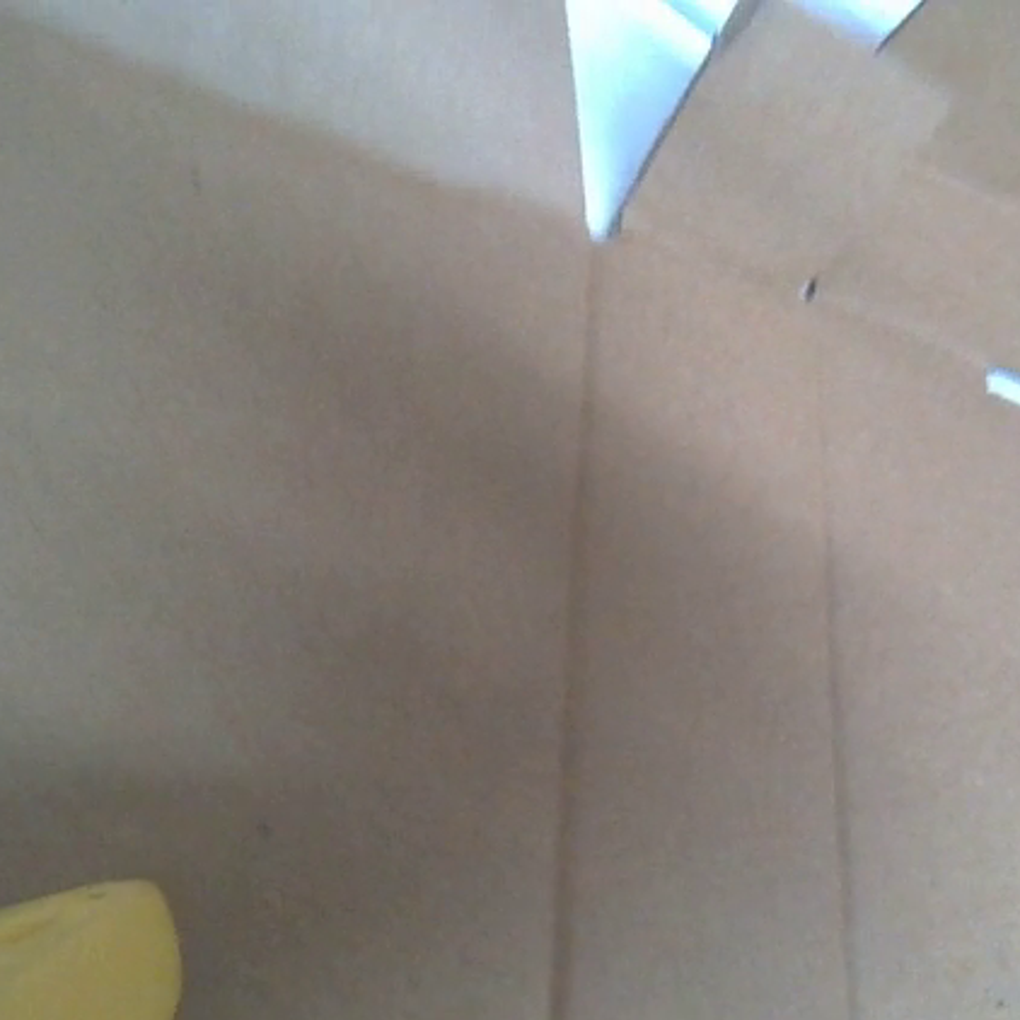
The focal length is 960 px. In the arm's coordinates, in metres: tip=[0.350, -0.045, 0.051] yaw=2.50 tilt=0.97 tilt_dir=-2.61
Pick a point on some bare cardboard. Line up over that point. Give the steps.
Bare cardboard: pixel (832, 605)
Where the gripper would land: (488, 950)
Gap right in the image ≈ 0.064 m
Gap up in the image ≈ 0.061 m
Image right, in the arm's axes = (cos(yaw), sin(yaw)) = (cos(2.50), sin(2.50)) = (-0.801, 0.598)
Image up, in the arm's axes = (-sin(yaw), cos(yaw)) = (-0.598, -0.801)
Move = gap right × image right + gap up × image up = 0.064 × (-0.801, 0.598) + 0.061 × (-0.598, -0.801) = (-0.088, -0.011) m
New position = tip + move = (0.350, -0.045) + (-0.088, -0.011) = (0.262, -0.056) m
Distance to move = √((-0.088)² + (-0.011)²) = 0.089 m
Lined up to begin with (within 0.02 m)? 0.089 ≥ 0.02, so no
